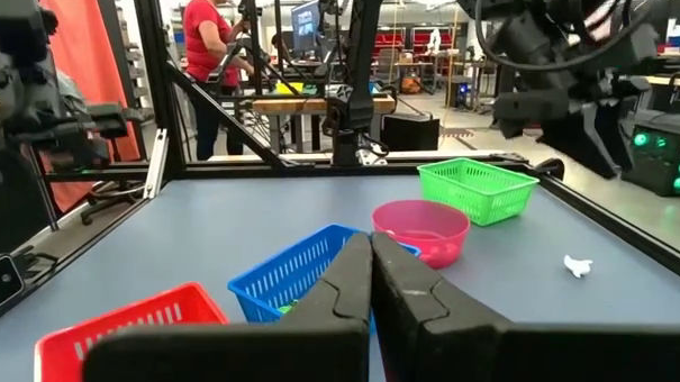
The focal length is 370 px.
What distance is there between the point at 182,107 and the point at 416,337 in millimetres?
777

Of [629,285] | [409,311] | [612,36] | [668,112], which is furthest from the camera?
[668,112]

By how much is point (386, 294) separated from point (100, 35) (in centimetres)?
369.0

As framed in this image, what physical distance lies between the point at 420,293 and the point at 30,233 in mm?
3001

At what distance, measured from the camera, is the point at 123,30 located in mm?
3192

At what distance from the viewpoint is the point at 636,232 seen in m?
0.473

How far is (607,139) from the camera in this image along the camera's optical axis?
39.8 cm

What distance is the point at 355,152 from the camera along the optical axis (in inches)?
30.19

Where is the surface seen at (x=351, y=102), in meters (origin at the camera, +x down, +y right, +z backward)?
(-0.168, 0.021, -0.699)

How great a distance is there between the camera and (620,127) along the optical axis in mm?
390

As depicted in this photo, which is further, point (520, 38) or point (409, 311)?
point (520, 38)

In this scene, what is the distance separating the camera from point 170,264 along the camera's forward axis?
447 millimetres

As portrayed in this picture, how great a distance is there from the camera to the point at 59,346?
24.9 cm

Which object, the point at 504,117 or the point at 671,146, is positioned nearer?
the point at 504,117

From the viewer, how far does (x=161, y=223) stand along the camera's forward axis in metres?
0.565

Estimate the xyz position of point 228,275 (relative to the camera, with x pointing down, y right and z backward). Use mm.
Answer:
(99, -130, -423)

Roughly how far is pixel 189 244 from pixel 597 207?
59.6 centimetres

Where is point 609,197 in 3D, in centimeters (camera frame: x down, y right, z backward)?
(4.7, 199.6, -273.2)

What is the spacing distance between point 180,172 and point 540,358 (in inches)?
32.14

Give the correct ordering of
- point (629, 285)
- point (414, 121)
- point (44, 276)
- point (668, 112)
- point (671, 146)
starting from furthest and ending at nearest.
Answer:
point (668, 112) → point (671, 146) → point (414, 121) → point (44, 276) → point (629, 285)

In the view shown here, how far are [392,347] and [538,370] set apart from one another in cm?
4.7

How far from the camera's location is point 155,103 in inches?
27.55

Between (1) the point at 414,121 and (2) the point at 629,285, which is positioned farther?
(1) the point at 414,121
